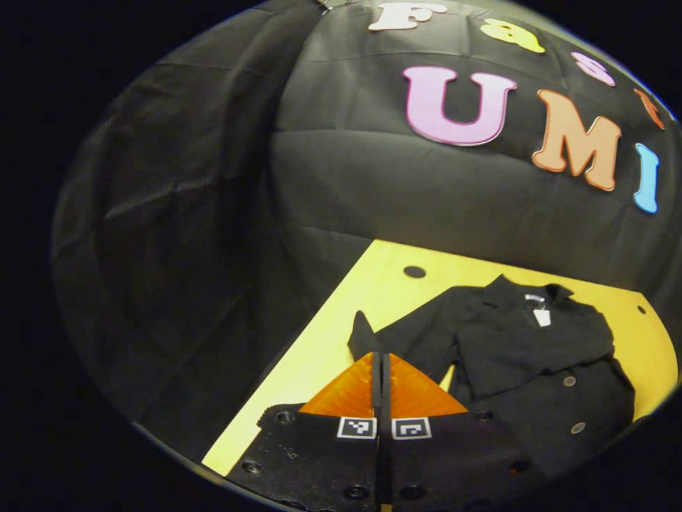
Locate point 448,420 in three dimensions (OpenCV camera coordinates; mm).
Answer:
(35, 70, 55)

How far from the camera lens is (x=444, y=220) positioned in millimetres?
574

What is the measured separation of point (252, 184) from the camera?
2.083ft

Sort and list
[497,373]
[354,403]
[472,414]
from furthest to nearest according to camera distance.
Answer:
[497,373], [354,403], [472,414]

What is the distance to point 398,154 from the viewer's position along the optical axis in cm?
54.5

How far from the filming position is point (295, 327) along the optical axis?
2.950 ft

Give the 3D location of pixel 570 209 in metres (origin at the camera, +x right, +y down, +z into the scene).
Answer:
(0.655, -0.165, 0.382)

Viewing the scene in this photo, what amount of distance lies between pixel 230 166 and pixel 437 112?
0.589m

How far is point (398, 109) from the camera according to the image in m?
0.497

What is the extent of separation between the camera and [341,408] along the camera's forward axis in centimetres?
7.5

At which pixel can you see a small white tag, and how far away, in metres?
(541, 317), 0.302 metres

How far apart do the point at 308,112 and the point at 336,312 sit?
67.4cm

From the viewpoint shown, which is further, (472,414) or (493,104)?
(493,104)

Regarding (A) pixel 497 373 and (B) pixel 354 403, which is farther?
(A) pixel 497 373

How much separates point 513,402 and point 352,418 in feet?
0.884

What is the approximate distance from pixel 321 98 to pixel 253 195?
1.361 ft

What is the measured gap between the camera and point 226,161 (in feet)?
1.637

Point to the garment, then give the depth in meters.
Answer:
(533,355), 0.203 meters

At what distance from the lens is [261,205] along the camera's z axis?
2.340 feet
